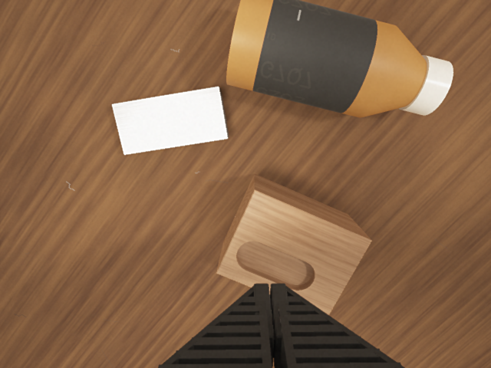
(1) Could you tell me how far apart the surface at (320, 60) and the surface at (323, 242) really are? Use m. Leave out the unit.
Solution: 0.096
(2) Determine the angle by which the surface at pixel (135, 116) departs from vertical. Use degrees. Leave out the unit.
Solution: 90
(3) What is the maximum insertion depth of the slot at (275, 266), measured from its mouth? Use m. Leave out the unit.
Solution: 0.006
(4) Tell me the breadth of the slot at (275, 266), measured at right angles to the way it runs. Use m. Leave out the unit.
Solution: 0.019
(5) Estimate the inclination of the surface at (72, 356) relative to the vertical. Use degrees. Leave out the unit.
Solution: 90
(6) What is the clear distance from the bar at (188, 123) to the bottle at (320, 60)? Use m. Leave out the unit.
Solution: 0.007
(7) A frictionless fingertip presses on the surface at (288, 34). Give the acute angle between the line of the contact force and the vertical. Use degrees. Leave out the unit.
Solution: 5
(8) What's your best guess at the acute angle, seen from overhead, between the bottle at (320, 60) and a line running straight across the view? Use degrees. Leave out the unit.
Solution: 14
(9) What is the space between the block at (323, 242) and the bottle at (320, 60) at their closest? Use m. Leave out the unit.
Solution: 0.051
